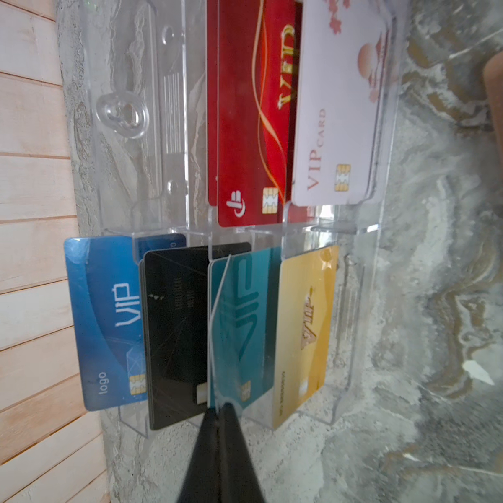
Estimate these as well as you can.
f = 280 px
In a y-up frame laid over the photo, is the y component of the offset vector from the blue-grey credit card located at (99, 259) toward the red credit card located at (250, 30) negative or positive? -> Positive
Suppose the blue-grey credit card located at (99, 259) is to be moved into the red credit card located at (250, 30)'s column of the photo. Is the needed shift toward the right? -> Yes
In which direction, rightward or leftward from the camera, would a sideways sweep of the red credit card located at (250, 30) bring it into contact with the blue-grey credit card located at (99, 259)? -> Leftward
